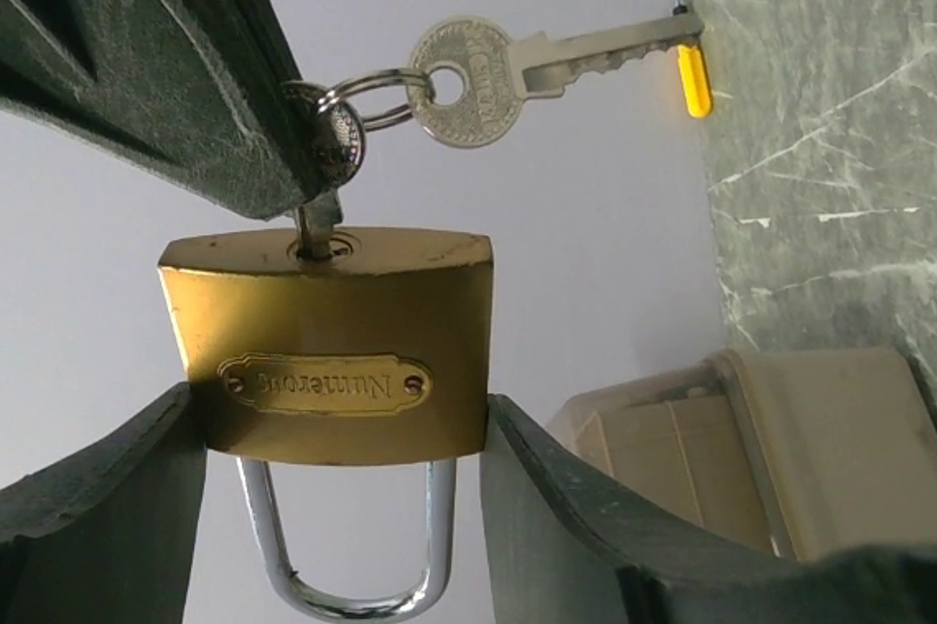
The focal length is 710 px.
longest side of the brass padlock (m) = 0.055
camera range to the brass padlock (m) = 0.121
